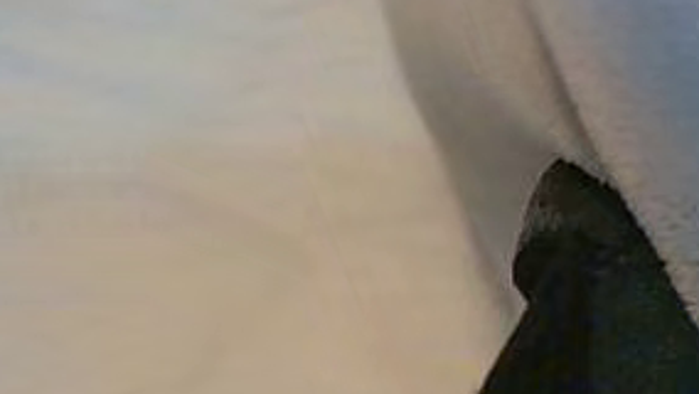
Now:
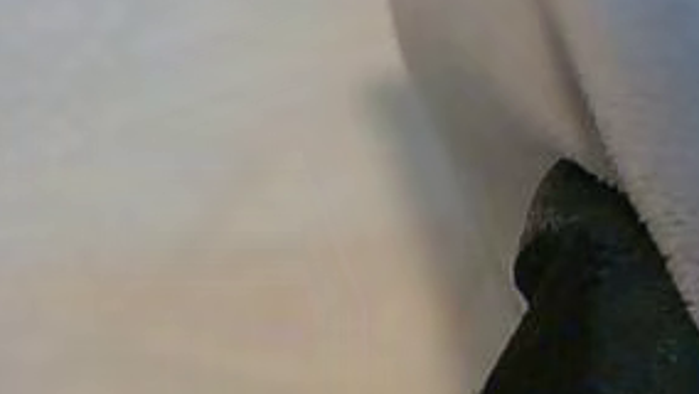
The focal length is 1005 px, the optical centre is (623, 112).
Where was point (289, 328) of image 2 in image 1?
out of view
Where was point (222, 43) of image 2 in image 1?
out of view
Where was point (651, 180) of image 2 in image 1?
moved
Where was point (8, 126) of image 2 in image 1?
out of view
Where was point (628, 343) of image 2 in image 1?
on the gripper
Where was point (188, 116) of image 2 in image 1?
out of view
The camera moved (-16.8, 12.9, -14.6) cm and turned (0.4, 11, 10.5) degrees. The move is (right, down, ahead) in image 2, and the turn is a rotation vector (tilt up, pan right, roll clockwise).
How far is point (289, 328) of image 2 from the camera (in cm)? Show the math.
In image 1: out of view, so can't triangulate
Depth ≈ 32.4 cm
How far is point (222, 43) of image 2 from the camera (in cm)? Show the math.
In image 1: out of view, so can't triangulate
Depth ≈ 44.0 cm
